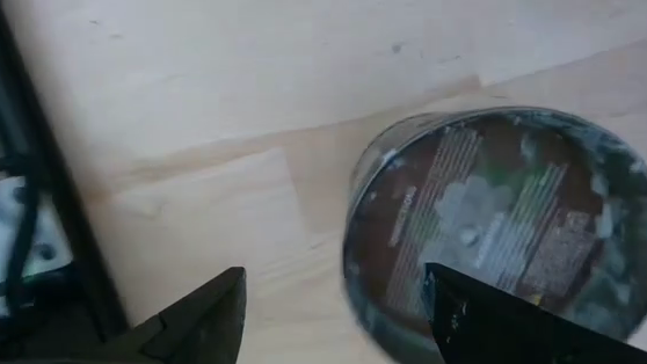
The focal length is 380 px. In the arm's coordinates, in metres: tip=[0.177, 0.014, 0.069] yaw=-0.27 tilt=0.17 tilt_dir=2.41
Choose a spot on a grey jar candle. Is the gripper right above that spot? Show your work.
Grey jar candle: at (502, 226)
Going straight down, the gripper lands at: (342, 207)
Gap right in the picture ≈ 0.047 m
Gap up in the picture ≈ 0.016 m, after correcting for the viewing angle (in raw pixels, the point is below the landing spot)
Picture right, in the arm's axes = (cos(yaw), sin(yaw)) = (cos(-0.27), sin(-0.27)) = (0.964, -0.267)
Picture up, in the arm's axes = (-sin(yaw), cos(yaw)) = (0.267, 0.964)
Move = gap right · picture right + gap up · picture up = 0.047 · (0.964, -0.267) + 0.016 · (0.267, 0.964) = (0.050, 0.003) m
Target = tip + move = (0.177, 0.014) + (0.050, 0.003) = (0.227, 0.017) m
Distance to move = √(0.050² + 0.003²) = 0.050 m
Lined up (within 0.02 m)? 0.050 ≥ 0.02, so no
